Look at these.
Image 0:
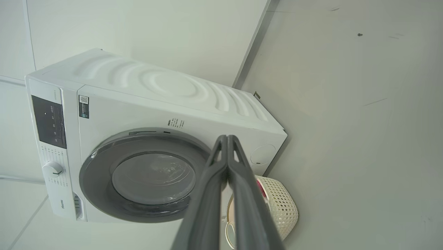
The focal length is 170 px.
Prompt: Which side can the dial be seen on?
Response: Left

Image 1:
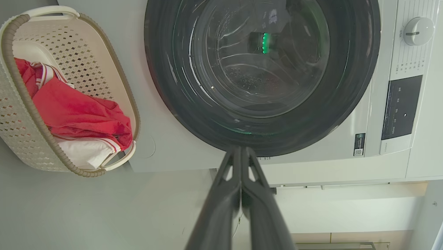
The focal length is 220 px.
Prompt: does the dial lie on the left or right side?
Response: Right

